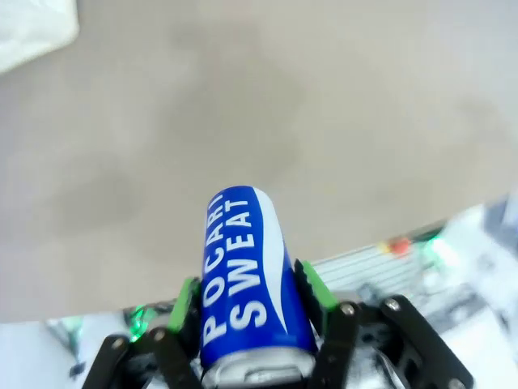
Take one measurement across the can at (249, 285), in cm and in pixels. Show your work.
Actual span ≈ 4.3 cm
Edge pixels: (201, 285), (295, 285)
Span in the image = 295 - 201 = 94 px
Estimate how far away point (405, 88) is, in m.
0.299
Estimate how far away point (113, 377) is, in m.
0.078
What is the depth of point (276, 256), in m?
0.138
